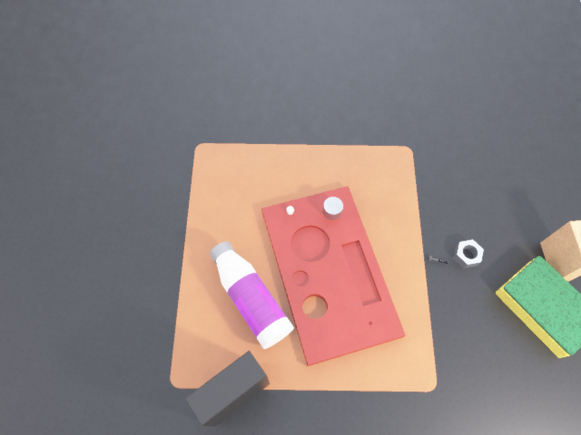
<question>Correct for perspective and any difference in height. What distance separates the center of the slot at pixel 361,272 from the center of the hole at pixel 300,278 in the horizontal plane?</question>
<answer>8.0cm</answer>
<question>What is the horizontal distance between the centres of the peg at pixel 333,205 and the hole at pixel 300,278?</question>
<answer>10.5cm</answer>
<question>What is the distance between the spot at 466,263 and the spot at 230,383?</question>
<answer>34.4cm</answer>
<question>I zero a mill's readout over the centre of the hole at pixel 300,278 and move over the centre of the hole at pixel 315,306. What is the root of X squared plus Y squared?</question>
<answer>4.1cm</answer>
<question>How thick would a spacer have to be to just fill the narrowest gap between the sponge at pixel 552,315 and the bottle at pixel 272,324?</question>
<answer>27.0cm</answer>
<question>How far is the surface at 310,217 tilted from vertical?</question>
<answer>90°</answer>
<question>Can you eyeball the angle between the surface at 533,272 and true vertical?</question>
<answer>90°</answer>
